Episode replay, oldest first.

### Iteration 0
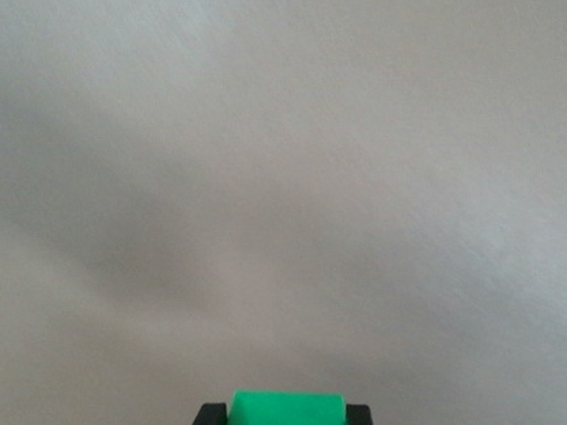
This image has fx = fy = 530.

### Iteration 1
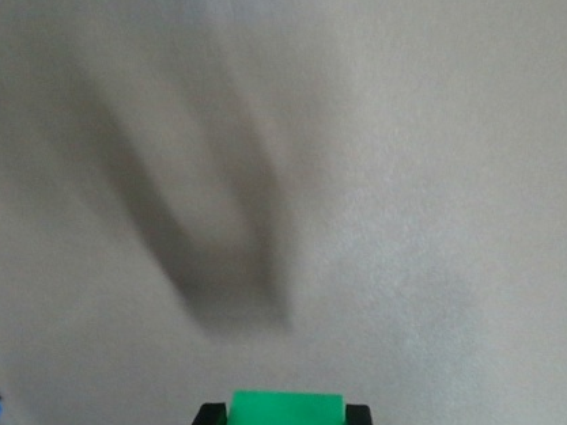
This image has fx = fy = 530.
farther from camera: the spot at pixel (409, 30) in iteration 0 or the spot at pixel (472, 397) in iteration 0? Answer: My answer is the spot at pixel (472, 397) in iteration 0.
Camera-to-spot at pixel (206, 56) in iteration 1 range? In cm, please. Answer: 17.5 cm from the camera.
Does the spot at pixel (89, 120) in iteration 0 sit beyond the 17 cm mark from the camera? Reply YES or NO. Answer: YES
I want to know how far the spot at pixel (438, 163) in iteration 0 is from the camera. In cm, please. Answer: About 24.1 cm from the camera.
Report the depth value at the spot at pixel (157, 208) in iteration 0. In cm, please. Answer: I'd say 24.3 cm.
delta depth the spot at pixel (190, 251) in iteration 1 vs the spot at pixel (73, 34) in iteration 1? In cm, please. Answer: Roughly 2.7 cm farther from the camera.
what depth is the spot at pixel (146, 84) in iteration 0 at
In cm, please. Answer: It's 23.3 cm away.
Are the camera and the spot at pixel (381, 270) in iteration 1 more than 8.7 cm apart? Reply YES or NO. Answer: YES
